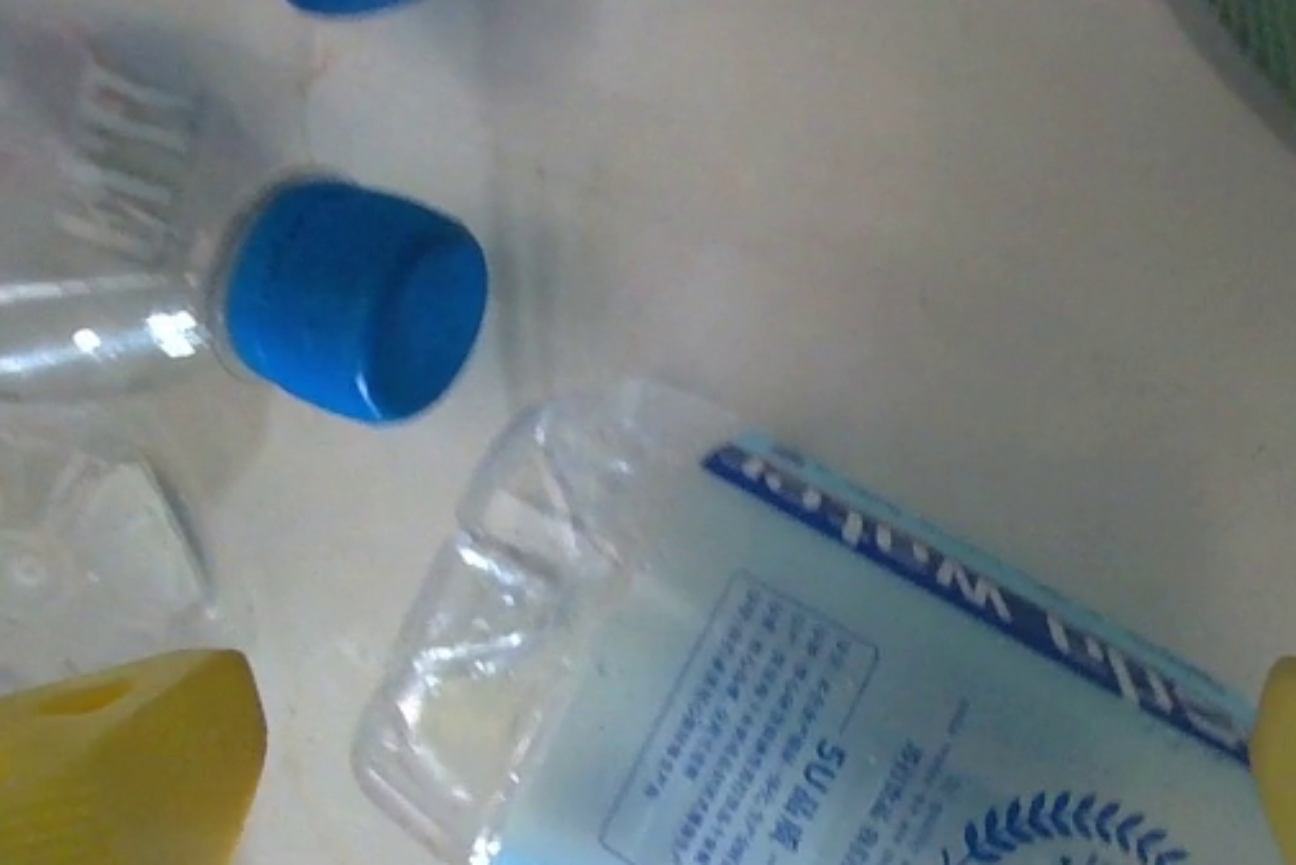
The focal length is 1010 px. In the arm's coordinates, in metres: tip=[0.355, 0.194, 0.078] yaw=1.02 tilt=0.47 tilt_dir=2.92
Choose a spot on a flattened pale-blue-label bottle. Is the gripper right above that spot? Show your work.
Flattened pale-blue-label bottle: pixel (827, 753)
Spot straight below the gripper: (770, 671)
Error right in the picture ≈ 0.006 m
Error up in the picture ≈ -0.007 m
Picture right, in the arm's axes = (cos(yaw), sin(yaw)) = (cos(1.02), sin(1.02)) = (0.523, 0.852)
Picture up, in the arm's axes = (-sin(yaw), cos(yaw)) = (-0.852, 0.523)
Move = error right × picture right + error up × picture up = 0.006 × (0.523, 0.852) + (-0.007) × (-0.852, 0.523) = (0.009, 0.001) m
Goal = tip + move = (0.355, 0.194) + (0.009, 0.001) = (0.364, 0.195) m
Distance to move = √(0.009² + 0.001²) = 0.009 m
Lined up (within 0.02 m)? 0.009 < 0.02, so yes
